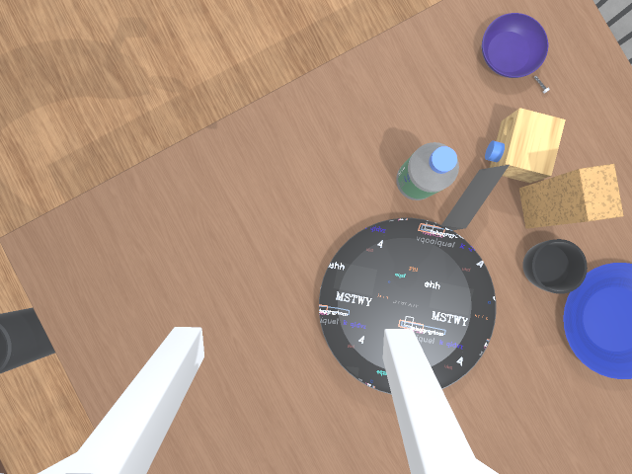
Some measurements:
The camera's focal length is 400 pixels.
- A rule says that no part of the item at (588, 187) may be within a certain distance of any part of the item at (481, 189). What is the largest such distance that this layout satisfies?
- ~5.1 centimetres.
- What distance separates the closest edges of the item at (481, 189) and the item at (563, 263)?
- ~11.0 centimetres.
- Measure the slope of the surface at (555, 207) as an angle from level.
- ~90 deg.
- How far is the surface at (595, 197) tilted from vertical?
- ~90 deg.
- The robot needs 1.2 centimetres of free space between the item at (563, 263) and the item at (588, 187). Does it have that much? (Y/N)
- Y.
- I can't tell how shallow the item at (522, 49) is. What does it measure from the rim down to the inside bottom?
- ~2.0 centimetres.
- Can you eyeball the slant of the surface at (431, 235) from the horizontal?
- ~32 deg.
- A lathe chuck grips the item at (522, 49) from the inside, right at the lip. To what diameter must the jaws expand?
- ~9.4 centimetres.
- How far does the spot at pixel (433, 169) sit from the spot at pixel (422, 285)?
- ~19.2 centimetres.
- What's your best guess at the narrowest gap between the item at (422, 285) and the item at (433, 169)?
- ~3.0 centimetres.
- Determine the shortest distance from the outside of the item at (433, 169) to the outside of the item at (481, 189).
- ~3.8 centimetres.
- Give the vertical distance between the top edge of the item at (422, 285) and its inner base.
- ~1.9 centimetres.
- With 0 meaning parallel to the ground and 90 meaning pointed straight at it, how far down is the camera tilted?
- ~88 deg.
